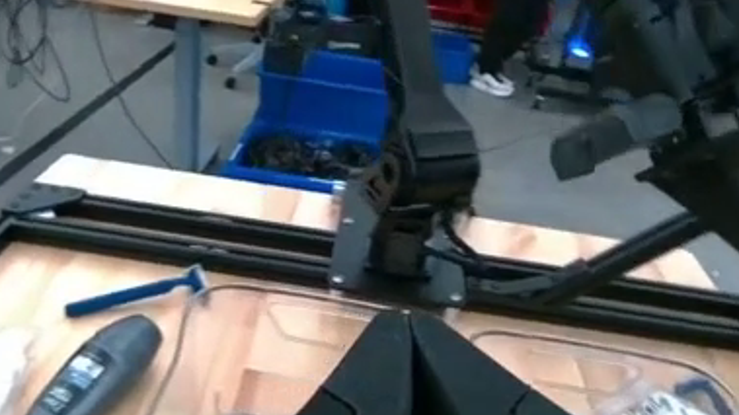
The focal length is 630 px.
Please determine how far apart the spot at (359,316) and the spot at (279,131) are. In millimeters, please. Roughly is fine. Reply in plain English. The distance from the spot at (359,316) to the spot at (279,131) is 1986 mm.
Do you think the spot at (108,361) or the spot at (359,316) is closer to the camera? Reply in plain English. Checking the spot at (108,361) against the spot at (359,316), the one with less depth is the spot at (108,361).
need distance the spot at (108,361) to the spot at (0,312)
In millimeters, please. Roughly is fine. Reply in plain English. From the spot at (108,361) to the spot at (0,312) it is 142 mm.
What's the z-distance of the spot at (279,131) from the camera, in millimeters? Roughly is fine. Reply in plain English. In this image, the depth of the spot at (279,131) is roughly 2478 mm.
